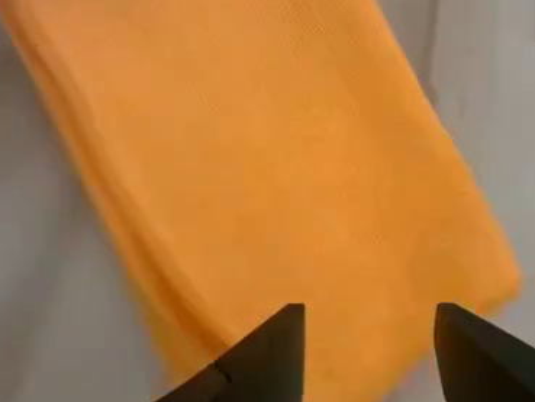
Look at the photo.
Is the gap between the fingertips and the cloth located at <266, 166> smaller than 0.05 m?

No

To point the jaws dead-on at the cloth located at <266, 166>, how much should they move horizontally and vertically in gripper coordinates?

Left by 0.036 m, up by 0.020 m

